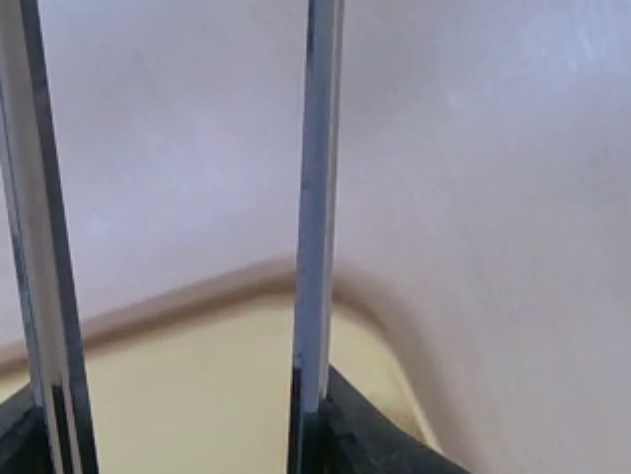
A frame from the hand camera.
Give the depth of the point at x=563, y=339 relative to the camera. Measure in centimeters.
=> 26.2 cm.
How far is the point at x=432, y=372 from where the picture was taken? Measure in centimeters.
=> 26.5 cm.
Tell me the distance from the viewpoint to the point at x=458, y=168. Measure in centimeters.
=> 23.2 cm.
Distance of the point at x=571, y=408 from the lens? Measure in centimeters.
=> 27.6 cm.
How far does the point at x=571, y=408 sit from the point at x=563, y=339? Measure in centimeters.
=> 3.0 cm.
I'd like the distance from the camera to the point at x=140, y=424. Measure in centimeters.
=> 28.6 cm.
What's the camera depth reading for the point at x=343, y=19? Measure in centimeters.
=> 21.0 cm.
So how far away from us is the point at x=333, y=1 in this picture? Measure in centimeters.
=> 20.7 cm.
